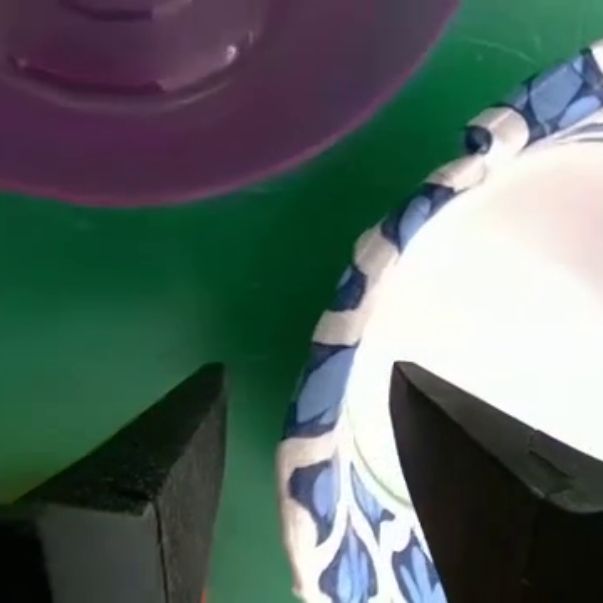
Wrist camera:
Question: Sorting the image centre and the purple bowl at (97, 76) by x ascending, which comes first, the object or the centre?
Answer: The object.

Question: For someone behind the camera facing the same way, is the purple bowl at (97, 76) on their left-hand side?
Answer: Yes.

